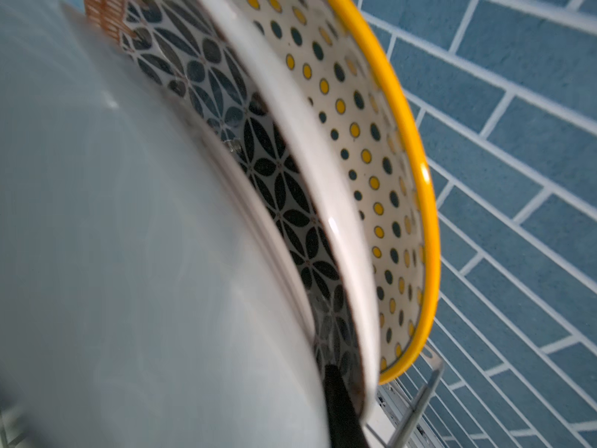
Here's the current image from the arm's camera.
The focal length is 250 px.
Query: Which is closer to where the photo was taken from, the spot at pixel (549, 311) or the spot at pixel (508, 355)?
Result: the spot at pixel (549, 311)
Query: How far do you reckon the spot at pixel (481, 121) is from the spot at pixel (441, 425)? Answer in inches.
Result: 17.3 in
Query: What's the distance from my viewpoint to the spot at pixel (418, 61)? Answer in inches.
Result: 9.9 in
